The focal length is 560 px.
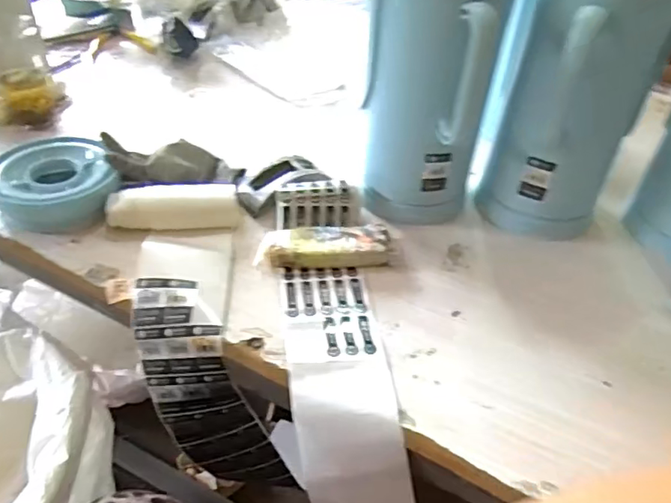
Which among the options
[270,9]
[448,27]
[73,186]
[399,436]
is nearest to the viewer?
[399,436]

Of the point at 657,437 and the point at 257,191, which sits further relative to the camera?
the point at 257,191

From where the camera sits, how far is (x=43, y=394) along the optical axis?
0.63 meters

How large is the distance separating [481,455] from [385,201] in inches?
13.18

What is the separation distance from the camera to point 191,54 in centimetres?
105.9

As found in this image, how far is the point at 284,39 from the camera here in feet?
3.54

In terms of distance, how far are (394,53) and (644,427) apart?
455mm

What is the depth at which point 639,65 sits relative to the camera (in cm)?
59.7

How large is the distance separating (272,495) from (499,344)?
21.97 inches

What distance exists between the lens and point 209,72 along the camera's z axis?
3.453 feet

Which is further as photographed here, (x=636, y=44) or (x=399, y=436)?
(x=636, y=44)

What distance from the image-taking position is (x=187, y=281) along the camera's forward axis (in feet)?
2.02

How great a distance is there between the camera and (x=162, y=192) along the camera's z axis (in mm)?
680

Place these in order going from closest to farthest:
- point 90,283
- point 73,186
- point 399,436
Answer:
1. point 399,436
2. point 90,283
3. point 73,186

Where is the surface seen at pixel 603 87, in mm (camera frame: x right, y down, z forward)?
(289, -177, 607)

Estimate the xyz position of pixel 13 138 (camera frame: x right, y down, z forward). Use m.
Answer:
(-0.496, -0.174, 0.857)

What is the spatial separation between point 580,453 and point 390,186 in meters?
0.36

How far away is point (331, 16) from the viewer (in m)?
1.13

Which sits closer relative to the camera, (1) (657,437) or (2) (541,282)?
(1) (657,437)

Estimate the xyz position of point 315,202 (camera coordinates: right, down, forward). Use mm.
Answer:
(-25, -61, 697)

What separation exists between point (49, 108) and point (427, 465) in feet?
2.46

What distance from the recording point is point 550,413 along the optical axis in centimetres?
53.2

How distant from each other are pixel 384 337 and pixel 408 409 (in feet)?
0.30
